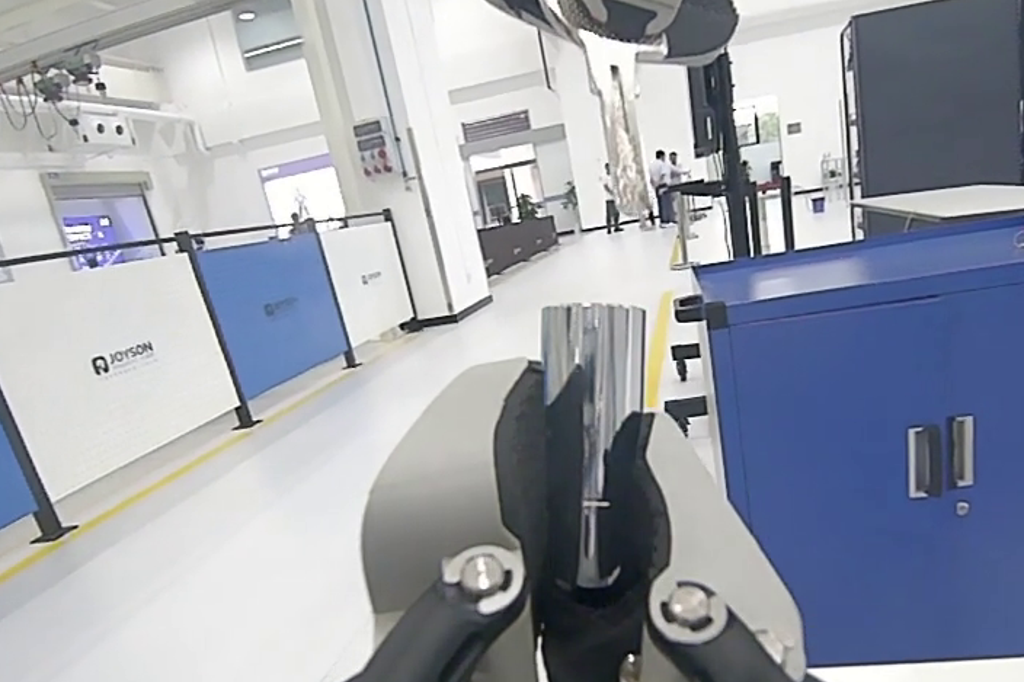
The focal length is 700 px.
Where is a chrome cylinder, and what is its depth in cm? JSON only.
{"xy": [589, 346], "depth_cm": 12.1}
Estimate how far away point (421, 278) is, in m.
5.926
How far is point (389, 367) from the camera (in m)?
5.090
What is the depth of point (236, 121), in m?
6.160
